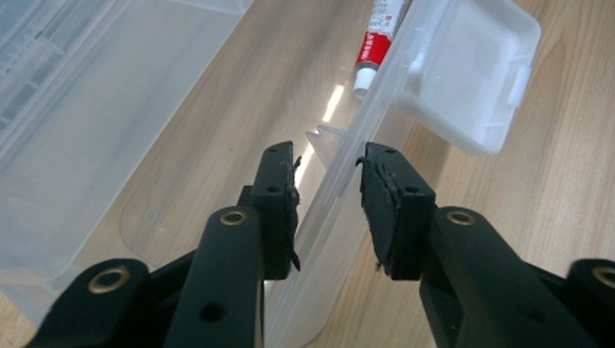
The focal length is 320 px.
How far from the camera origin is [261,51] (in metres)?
0.265

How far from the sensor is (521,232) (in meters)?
0.165

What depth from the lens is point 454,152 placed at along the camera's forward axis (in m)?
0.190

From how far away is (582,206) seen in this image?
0.162 metres

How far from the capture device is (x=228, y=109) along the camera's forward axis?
0.821 feet

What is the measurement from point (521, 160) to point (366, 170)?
131 millimetres

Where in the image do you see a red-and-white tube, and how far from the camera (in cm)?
[376, 39], 21.0 cm

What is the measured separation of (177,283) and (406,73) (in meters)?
0.102

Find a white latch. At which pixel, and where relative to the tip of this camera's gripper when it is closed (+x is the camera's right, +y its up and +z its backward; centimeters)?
(472, 71), offset (6.2, 4.7, -2.5)

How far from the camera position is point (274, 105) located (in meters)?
0.240

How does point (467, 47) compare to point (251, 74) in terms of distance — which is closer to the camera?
point (467, 47)

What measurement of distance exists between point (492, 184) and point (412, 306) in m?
0.082

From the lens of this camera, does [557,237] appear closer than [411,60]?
No

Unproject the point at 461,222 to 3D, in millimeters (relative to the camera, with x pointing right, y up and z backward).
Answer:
(35, -11, -72)

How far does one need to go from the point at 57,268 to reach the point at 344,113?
241 millimetres

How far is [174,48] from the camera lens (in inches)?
11.64

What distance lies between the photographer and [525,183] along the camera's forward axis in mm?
173

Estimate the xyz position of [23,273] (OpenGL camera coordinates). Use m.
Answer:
(-0.210, -0.073, -0.231)

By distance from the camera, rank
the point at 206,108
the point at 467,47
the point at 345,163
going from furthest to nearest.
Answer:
the point at 206,108, the point at 467,47, the point at 345,163
